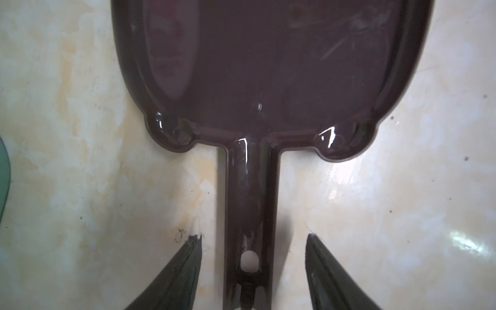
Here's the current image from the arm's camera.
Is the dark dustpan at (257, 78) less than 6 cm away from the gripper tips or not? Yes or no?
No
